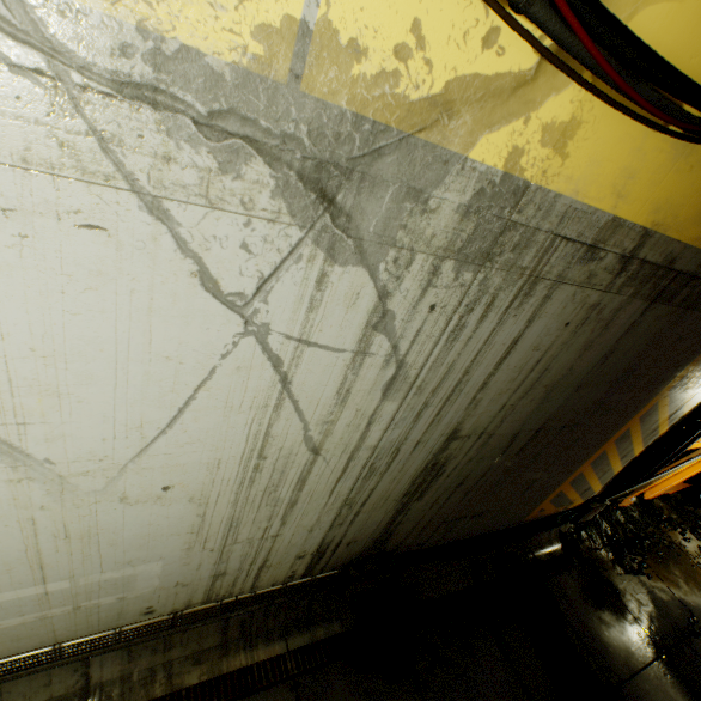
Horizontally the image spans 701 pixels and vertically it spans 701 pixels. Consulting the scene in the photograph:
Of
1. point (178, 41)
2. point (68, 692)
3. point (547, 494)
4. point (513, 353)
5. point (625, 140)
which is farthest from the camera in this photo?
point (547, 494)

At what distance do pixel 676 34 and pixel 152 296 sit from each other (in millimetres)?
2639

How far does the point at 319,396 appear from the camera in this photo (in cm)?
245

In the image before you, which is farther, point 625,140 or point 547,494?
point 547,494

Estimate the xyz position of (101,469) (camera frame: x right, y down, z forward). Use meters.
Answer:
(-1.42, 0.68, 2.13)

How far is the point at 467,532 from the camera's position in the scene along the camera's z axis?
220 inches

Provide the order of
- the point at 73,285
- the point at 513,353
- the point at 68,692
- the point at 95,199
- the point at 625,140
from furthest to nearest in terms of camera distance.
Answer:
the point at 68,692 → the point at 513,353 → the point at 625,140 → the point at 73,285 → the point at 95,199

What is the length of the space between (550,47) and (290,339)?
5.64ft

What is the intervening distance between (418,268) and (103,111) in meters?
1.49

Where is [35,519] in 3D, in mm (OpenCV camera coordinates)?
(-1854, 995, 2181)

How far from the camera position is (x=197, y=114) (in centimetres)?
129

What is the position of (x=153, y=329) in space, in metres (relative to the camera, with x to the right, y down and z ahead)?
(-0.90, -0.09, 1.72)

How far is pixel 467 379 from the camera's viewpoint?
2.99 metres

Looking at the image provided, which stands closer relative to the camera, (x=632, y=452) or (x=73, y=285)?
(x=73, y=285)

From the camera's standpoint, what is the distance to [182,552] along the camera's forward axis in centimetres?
301

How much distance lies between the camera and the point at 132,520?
2.53 meters

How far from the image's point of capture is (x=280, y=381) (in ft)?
7.32

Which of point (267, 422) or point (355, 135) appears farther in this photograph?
point (267, 422)

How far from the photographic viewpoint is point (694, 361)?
180 inches

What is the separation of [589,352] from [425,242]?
2.32m

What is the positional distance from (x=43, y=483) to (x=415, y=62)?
2709 millimetres

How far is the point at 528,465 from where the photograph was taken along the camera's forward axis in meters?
4.73

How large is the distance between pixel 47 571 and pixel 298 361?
90.2 inches
